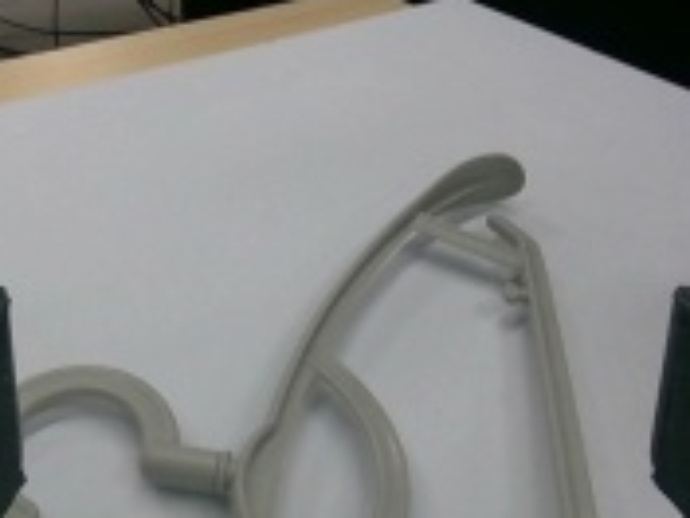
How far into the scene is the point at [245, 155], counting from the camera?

448 millimetres from the camera.

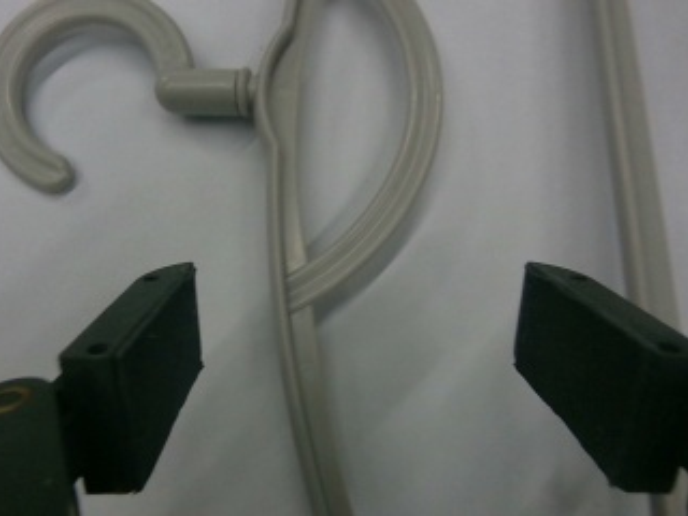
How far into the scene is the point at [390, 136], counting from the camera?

142 millimetres from the camera.

